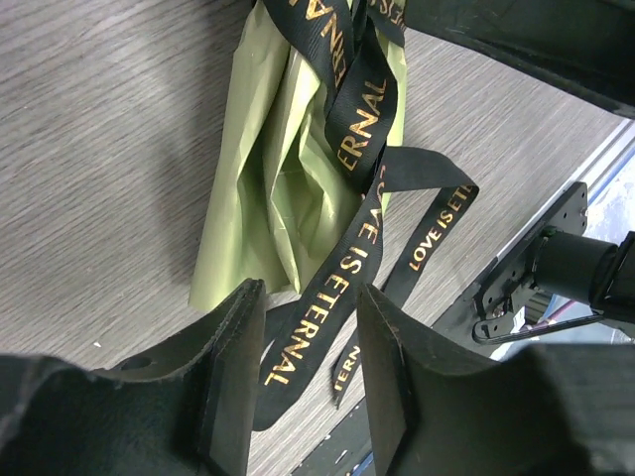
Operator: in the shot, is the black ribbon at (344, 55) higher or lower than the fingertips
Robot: higher
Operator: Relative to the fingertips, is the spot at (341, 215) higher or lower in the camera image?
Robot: higher
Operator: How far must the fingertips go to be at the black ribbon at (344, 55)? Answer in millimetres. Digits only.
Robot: 87
